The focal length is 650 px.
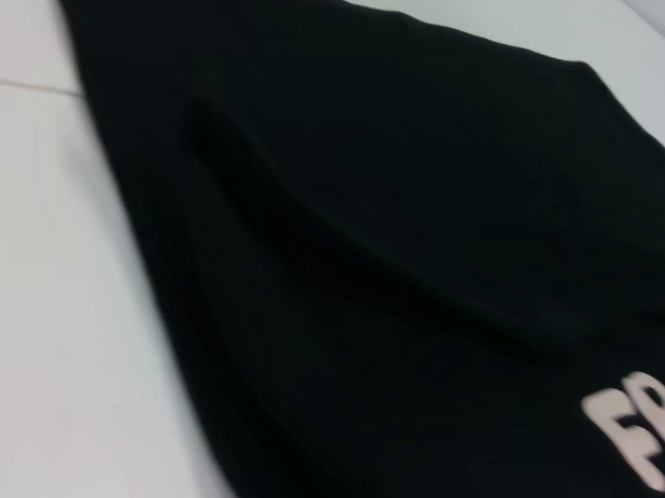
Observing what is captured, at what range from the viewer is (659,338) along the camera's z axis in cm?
37.4

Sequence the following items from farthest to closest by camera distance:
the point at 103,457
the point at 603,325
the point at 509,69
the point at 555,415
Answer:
1. the point at 509,69
2. the point at 603,325
3. the point at 555,415
4. the point at 103,457

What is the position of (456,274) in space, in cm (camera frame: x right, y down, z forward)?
(6.3, 1.3, 33.3)

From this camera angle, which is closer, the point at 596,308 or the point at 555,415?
the point at 555,415

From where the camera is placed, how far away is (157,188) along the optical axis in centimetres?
28.0

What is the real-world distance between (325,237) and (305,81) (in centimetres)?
14.4

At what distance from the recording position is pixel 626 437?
0.985 ft

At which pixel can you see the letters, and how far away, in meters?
(633, 435), 0.303 meters

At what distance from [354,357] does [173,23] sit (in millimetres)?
233

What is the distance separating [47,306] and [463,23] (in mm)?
498

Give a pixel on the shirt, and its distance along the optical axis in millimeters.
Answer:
(397, 256), 319 millimeters

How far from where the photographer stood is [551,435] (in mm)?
280

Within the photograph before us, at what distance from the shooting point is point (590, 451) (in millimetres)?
284

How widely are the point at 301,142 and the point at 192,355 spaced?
16.2cm

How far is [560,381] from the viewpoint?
1.010 ft

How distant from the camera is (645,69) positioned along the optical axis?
2.547 ft

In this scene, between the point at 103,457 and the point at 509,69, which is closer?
the point at 103,457

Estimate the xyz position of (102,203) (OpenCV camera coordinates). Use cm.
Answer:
(-9.2, -1.8, 26.4)

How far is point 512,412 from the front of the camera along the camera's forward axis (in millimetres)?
279
